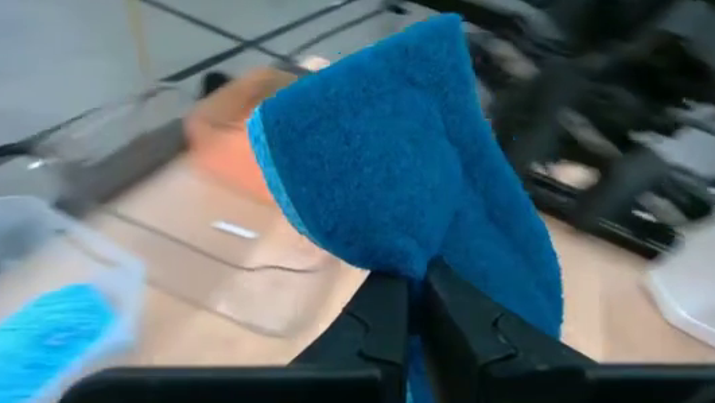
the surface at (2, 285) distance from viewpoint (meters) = 0.36
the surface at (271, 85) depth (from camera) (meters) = 0.62
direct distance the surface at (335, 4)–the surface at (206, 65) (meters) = 1.68
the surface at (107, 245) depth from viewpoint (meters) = 0.34
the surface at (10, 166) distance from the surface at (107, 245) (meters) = 1.45
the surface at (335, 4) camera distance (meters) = 3.66
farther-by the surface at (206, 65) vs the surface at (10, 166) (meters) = 0.98
